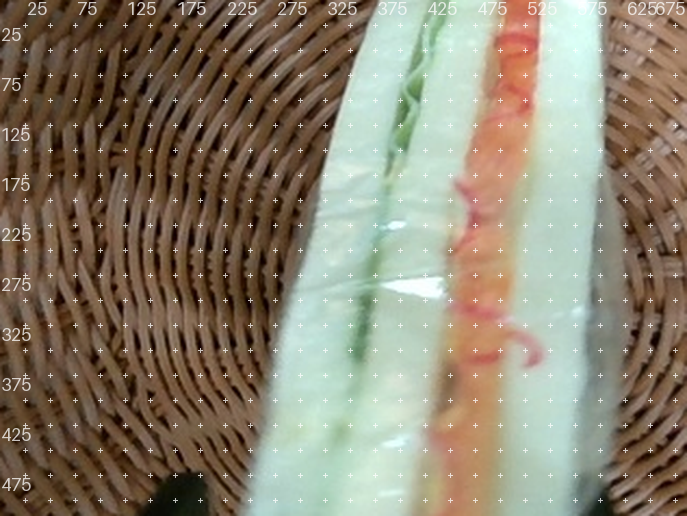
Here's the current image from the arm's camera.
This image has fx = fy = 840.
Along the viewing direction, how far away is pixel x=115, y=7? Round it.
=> 0.21 meters.
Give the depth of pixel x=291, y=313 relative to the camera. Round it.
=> 0.14 meters.
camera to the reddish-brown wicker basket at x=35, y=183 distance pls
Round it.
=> 0.22 meters.
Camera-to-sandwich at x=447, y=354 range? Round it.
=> 0.13 meters.
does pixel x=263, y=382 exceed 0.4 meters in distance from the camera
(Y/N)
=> N.
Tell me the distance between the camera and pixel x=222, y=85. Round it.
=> 0.21 meters.
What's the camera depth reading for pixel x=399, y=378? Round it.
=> 0.13 meters.
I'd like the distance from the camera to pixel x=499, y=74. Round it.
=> 0.15 meters.
